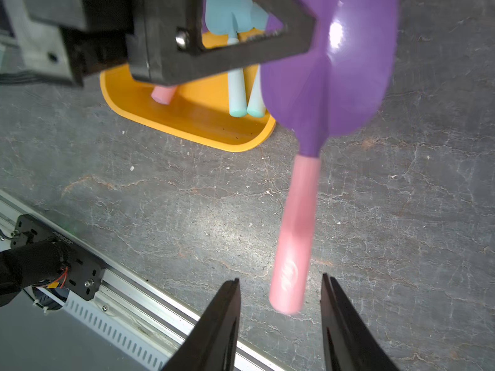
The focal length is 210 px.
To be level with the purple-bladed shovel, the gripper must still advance 7.1cm.
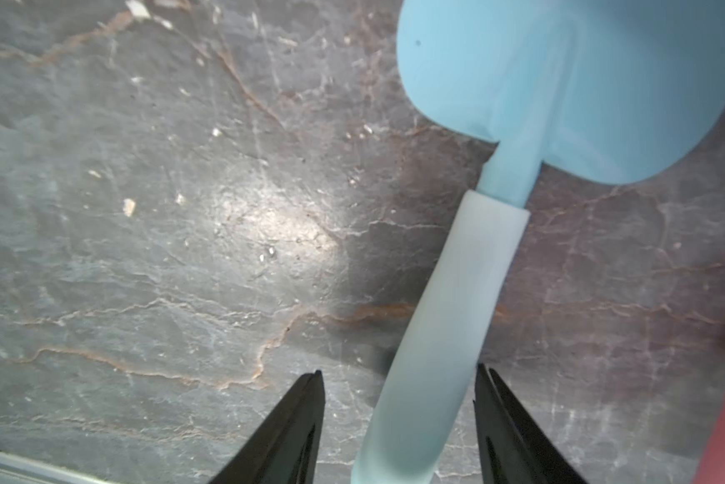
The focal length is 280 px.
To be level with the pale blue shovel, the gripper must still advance 1.5cm.
